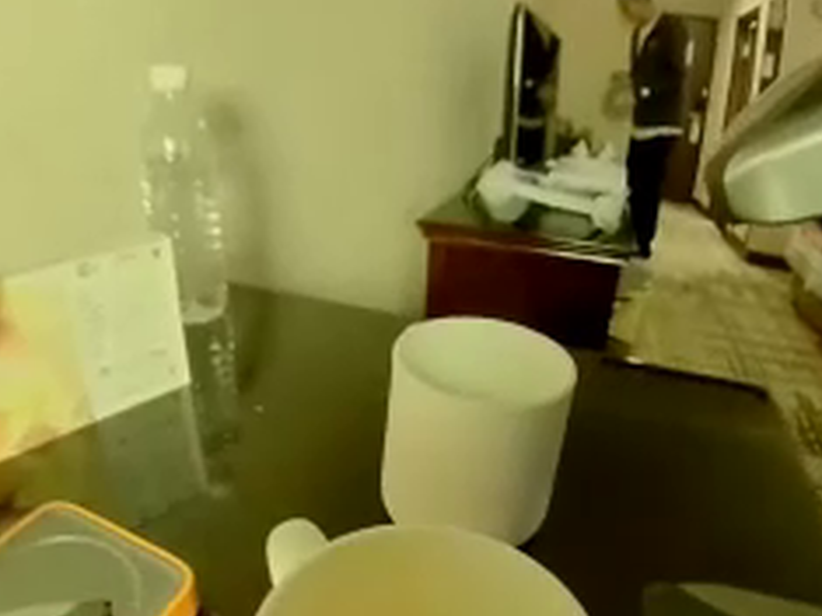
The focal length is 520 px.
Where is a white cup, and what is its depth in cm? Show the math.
Pixel: (466, 446)
Edge pixels: (390, 411), (562, 441)
Size in the image = sqrt((562 - 390)^2 + (441 - 411)^2) = 175 px
Physical size ≈ 7.4 cm
Distance from the camera = focal length * physical size / size in the image = 520 * 7.4 / 175 = 22.0 cm
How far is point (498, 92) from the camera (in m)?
1.858
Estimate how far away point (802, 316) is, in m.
2.428
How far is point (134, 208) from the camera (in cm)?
44.5
